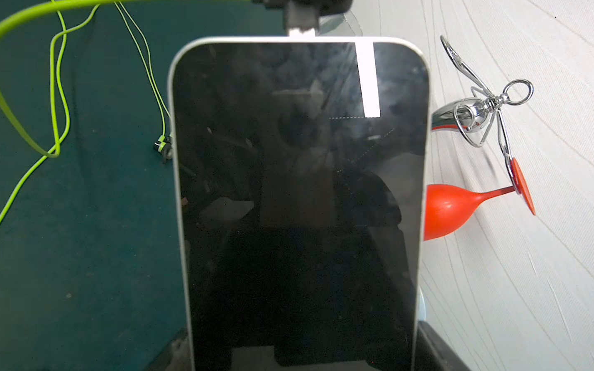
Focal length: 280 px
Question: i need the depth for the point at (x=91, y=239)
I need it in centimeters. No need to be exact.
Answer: 26 cm.

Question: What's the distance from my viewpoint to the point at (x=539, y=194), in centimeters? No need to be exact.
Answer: 51 cm.

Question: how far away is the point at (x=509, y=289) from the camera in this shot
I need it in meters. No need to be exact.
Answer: 0.51 m.

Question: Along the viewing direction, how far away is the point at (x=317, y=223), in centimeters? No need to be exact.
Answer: 8 cm.

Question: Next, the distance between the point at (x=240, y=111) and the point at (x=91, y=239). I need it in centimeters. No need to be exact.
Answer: 27 cm.

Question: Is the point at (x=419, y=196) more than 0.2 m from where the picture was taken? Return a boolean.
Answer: False

